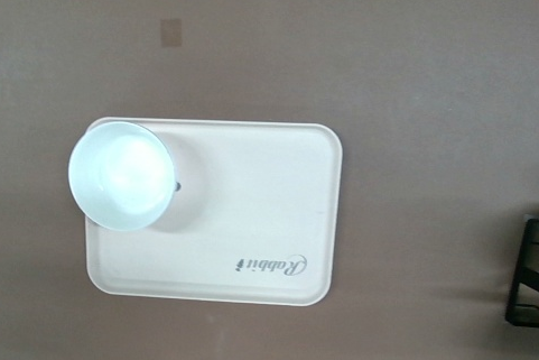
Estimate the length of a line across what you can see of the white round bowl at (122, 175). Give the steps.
Real size ~ 12.1 cm
Opposite edges: (82, 137), (161, 215)
Apparent size = sqrt((161 - 82)**2 + (215 - 137)**2) = 111 px
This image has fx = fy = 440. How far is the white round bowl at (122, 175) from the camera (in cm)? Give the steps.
Distance = focal length * real size / apparent size = 440 * 12.1 / 111 = 48.0 cm
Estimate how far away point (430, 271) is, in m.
0.529
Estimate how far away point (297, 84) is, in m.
0.495
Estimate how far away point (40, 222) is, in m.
0.558
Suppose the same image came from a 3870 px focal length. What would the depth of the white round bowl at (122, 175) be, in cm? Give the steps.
Distance = focal length * real size / apparent size = 3870 * 12.1 / 111 = 421.9 cm
